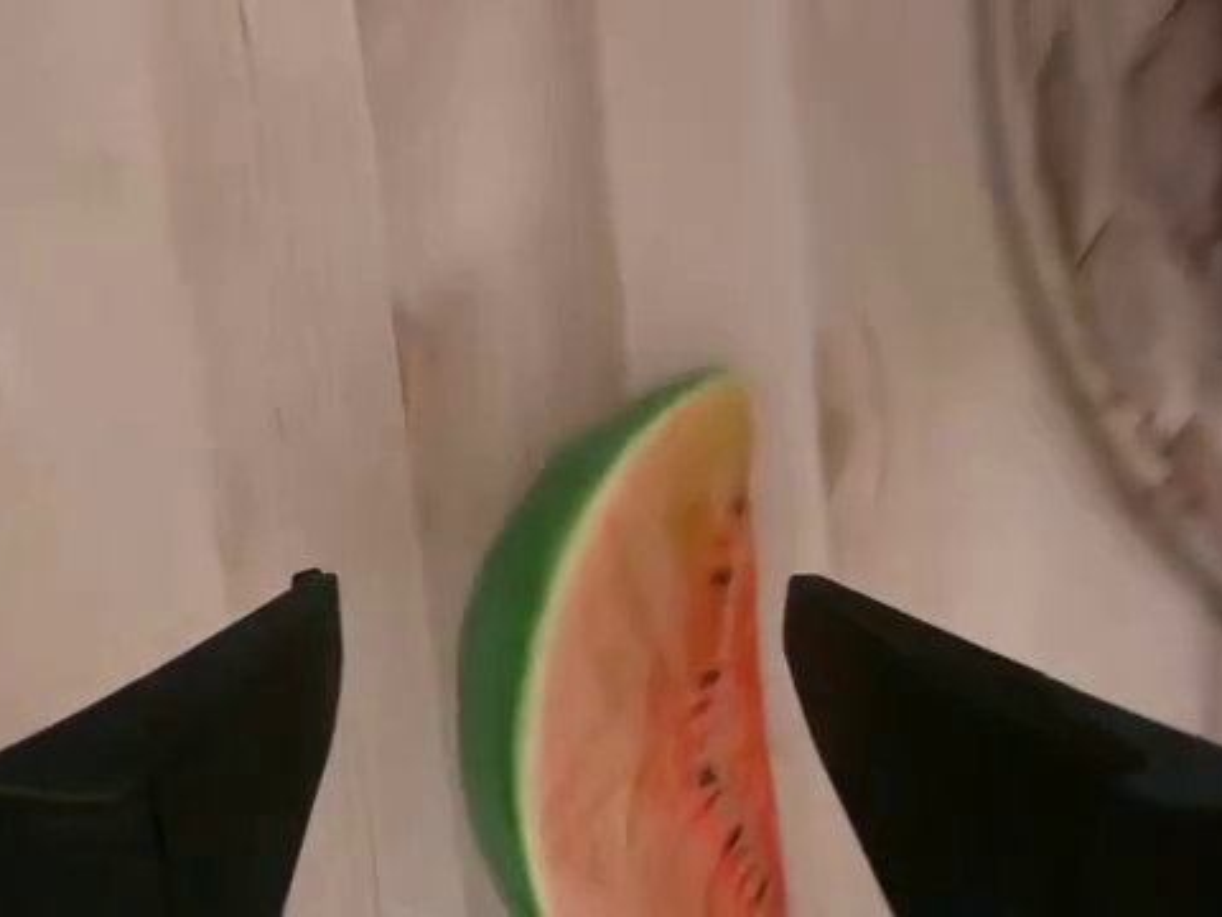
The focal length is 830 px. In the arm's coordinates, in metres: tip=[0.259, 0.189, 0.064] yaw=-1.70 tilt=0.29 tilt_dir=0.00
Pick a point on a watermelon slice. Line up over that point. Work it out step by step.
Watermelon slice: at (645, 676)
Spot straight below the gripper: (565, 552)
Error right in the image ≈ 0.015 m
Error up in the image ≈ -0.023 m
Image right, in the arm's axes = (cos(yaw), sin(yaw)) = (cos(-1.70), sin(-1.70)) = (-0.129, -0.992)
Image up, in the arm's axes = (-sin(yaw), cos(yaw)) = (0.992, -0.129)
Move = error right × image right + error up × image up = 0.015 × (-0.129, -0.992) + (-0.023) × (0.992, -0.129) = (-0.025, -0.012) m
Goal = tip + move = (0.259, 0.189) + (-0.025, -0.012) = (0.234, 0.177) m
Distance to move = √((-0.025)² + (-0.012)²) = 0.028 m
Lined up already (within 0.02 m)? 0.028 ≥ 0.02, so no
